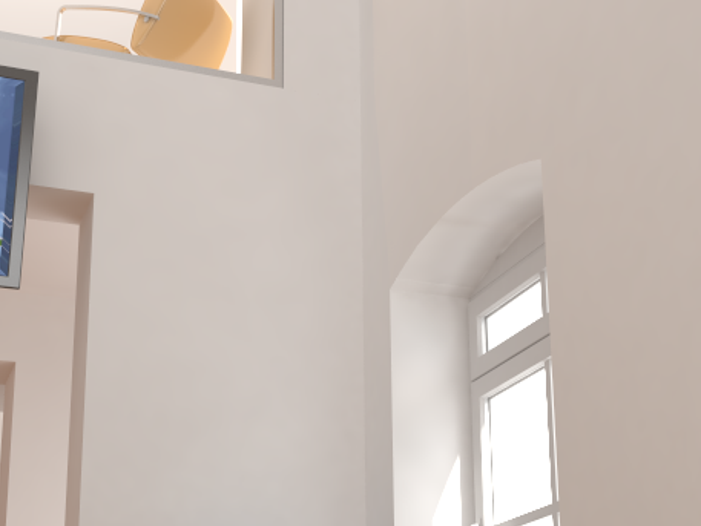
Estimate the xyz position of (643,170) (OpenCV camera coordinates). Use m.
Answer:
(0.80, -0.25, 3.69)

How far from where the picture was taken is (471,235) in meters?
5.15

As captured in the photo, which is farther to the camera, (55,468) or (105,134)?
(55,468)

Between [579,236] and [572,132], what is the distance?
34 centimetres

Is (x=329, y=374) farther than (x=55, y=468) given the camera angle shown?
No

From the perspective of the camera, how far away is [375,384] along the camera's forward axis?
5.48 meters

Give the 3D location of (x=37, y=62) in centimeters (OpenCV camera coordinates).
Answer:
(-123, -79, 559)

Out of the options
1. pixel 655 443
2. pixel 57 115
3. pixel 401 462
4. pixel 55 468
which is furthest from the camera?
pixel 55 468

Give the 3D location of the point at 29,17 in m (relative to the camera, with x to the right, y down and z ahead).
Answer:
(-1.28, -0.97, 5.67)

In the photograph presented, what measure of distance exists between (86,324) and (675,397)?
2667 mm

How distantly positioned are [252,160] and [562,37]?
73.7 inches

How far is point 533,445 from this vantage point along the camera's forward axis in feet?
17.8

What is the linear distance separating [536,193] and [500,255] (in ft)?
1.82

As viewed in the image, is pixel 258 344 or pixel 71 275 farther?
pixel 71 275

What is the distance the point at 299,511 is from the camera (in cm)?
532

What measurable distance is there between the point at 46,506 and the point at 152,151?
8.70ft

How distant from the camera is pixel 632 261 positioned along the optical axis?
3.68m

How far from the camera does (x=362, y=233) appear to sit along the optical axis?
19.1ft

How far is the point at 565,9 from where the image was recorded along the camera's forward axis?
4.26 meters

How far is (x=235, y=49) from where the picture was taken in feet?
19.5

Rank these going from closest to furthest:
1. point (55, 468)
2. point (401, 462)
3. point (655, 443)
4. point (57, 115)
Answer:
point (655, 443) → point (401, 462) → point (57, 115) → point (55, 468)

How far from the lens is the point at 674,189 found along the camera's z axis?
353 cm

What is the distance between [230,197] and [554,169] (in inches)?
73.1
